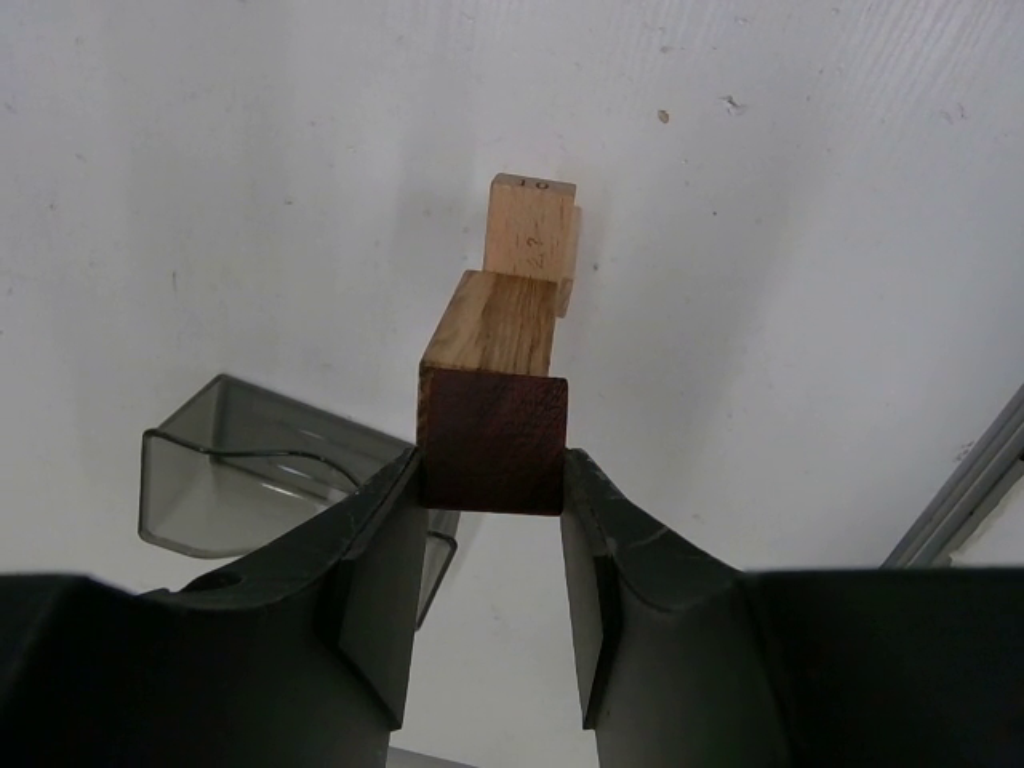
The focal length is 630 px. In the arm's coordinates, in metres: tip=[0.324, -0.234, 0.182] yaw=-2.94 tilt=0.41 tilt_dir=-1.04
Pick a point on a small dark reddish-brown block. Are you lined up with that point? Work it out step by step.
Small dark reddish-brown block: pixel (492, 428)
Spot straight below the gripper: (492, 461)
Error right in the image ≈ 0.002 m
Error up in the image ≈ 0.017 m
Image right, in the arm's axes = (cos(yaw), sin(yaw)) = (cos(-2.94), sin(-2.94)) = (-0.980, -0.200)
Image up, in the arm's axes = (-sin(yaw), cos(yaw)) = (0.200, -0.980)
Move = error right × image right + error up × image up = 0.002 × (-0.980, -0.200) + 0.017 × (0.200, -0.980) = (0.001, -0.017) m
Target = tip + move = (0.324, -0.234) + (0.001, -0.017) = (0.325, -0.251) m
Distance to move = √(0.001² + (-0.017)²) = 0.017 m
Lined up (within 0.02 m)? 0.017 < 0.02, so yes
